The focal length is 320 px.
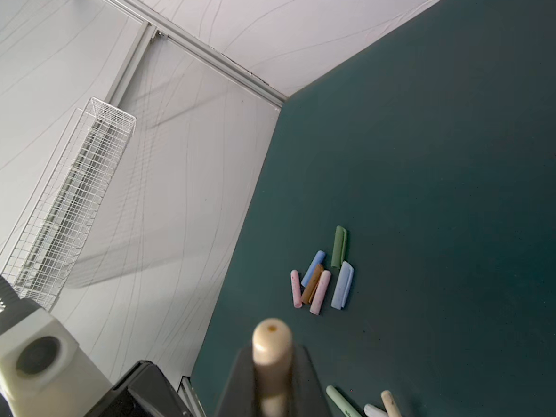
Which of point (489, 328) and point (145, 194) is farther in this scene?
point (145, 194)

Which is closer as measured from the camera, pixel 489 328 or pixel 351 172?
pixel 489 328

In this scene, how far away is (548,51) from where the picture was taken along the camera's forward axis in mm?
303

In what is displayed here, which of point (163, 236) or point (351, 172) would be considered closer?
point (351, 172)

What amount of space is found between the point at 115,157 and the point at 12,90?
0.232m

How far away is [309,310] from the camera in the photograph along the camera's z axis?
1.577ft

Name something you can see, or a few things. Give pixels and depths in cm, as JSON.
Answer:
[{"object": "loose caps", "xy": [322, 274], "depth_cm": 46.4}]

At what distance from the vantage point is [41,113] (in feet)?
2.191

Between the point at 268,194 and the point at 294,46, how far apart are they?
0.321 metres

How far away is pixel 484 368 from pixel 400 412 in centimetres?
8.1

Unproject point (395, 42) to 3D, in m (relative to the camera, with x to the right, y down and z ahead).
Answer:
(0.201, -0.266, 0.526)

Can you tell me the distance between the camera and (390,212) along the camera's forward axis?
40.8 centimetres

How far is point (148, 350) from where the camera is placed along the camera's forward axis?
2.509ft

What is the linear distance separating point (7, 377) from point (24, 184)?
63.1cm

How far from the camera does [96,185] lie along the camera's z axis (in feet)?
2.315

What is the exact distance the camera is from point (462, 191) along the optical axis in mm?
333

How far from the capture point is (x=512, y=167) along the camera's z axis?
0.298 meters

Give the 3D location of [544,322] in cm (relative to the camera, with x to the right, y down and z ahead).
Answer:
(19.7, 7.8, 24.3)
